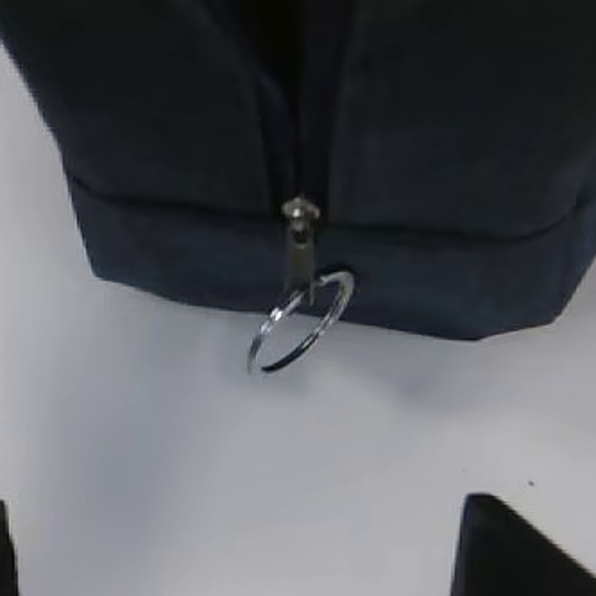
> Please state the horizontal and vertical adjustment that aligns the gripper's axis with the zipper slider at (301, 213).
Right 0.015 metres, then up 0.032 metres.
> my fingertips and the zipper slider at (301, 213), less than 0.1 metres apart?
Yes.
